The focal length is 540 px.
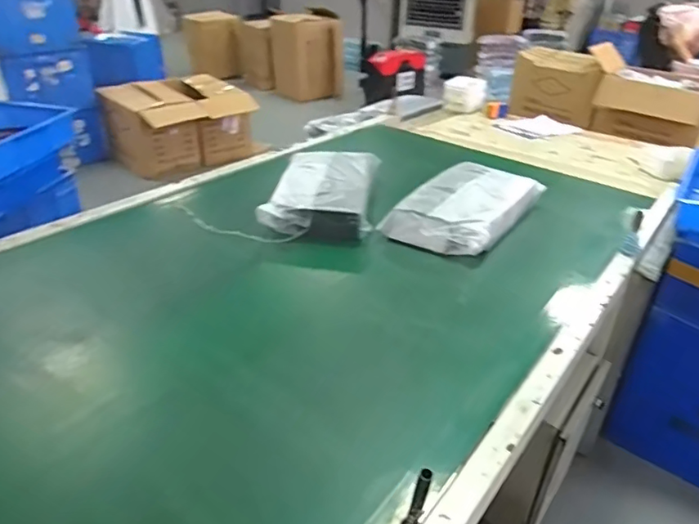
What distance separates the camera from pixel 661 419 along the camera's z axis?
1.44 metres

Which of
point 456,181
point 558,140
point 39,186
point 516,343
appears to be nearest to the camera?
point 516,343

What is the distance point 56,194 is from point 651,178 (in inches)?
72.64

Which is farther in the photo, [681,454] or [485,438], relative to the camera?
[681,454]

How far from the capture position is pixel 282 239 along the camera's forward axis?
122.7cm

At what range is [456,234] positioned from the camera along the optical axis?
3.812ft

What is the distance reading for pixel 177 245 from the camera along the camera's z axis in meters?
1.17

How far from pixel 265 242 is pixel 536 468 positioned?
756 millimetres

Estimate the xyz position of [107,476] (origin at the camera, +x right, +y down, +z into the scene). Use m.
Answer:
(-0.310, 0.277, 0.723)

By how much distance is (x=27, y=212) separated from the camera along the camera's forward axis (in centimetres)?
151.8

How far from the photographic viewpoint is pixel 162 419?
2.633 feet

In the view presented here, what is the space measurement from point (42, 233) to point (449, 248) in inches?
34.74

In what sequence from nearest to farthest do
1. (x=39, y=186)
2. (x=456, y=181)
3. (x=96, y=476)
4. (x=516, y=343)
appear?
(x=96, y=476)
(x=516, y=343)
(x=456, y=181)
(x=39, y=186)

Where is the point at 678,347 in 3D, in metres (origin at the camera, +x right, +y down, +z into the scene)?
(0.871, 0.225, 1.375)

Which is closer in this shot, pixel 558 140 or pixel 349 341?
pixel 349 341

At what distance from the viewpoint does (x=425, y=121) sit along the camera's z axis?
2.29 meters

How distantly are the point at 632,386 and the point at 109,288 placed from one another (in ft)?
4.49

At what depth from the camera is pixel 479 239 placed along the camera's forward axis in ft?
3.75

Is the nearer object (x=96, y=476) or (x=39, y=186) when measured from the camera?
(x=96, y=476)

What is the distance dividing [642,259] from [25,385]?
1259 mm

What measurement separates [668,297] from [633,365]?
230mm

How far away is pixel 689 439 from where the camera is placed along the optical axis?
140.0cm

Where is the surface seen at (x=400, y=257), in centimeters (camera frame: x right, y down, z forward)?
(11.3, -1.1, 117.9)
